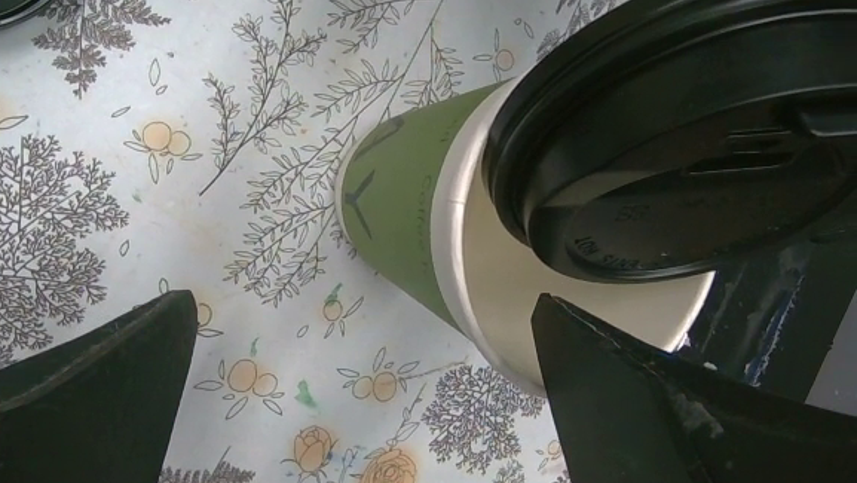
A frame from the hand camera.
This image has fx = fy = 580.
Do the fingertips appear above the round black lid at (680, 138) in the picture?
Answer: no
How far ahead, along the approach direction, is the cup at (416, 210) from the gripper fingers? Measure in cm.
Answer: 2.0 cm
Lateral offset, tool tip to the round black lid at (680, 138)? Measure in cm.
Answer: right 5.3 cm
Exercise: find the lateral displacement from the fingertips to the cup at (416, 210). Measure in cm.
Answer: right 1.3 cm
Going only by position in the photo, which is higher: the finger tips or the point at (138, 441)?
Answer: the finger tips
